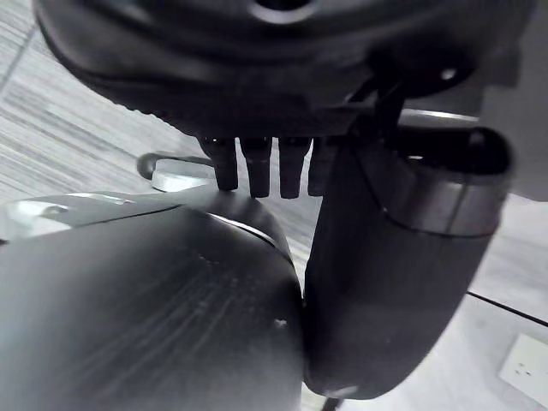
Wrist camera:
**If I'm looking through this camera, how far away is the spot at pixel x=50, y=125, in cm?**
57 cm

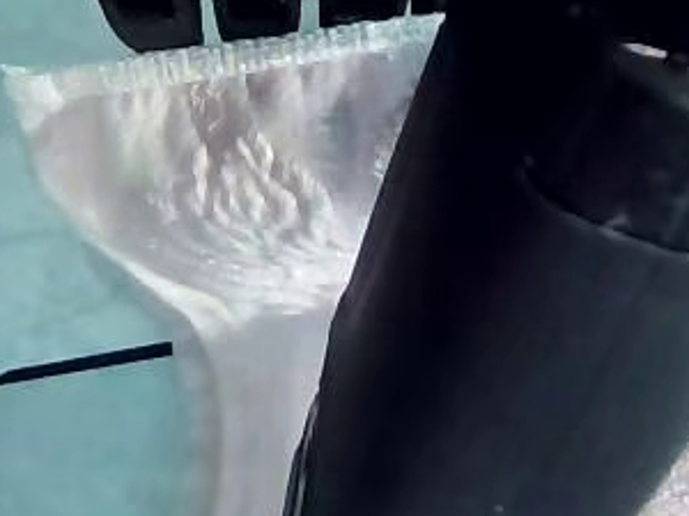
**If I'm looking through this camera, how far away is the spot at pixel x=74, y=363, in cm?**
33 cm

